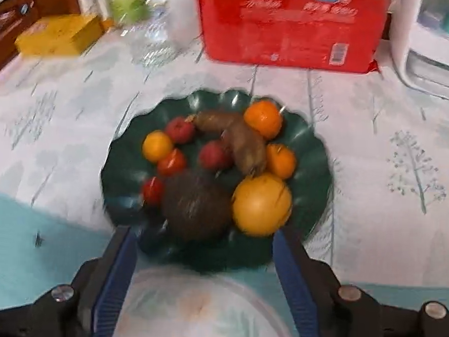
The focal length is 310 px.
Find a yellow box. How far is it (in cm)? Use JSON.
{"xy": [70, 35], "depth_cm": 53.2}
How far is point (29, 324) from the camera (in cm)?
6.1
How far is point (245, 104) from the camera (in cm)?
38.4
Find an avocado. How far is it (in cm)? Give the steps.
Location: (196, 206)
Opposite edges: (194, 169), (197, 241)
Size in pixels = sqrt((197 - 194)^2 + (241 - 169)^2) = 72 px
Physical size: about 6.3 cm
Depth = focal length * physical size / size in pixels = 310 * 6.3 / 72 = 27.1 cm
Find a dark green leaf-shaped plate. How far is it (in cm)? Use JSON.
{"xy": [123, 174], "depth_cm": 33.0}
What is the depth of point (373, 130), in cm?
36.7
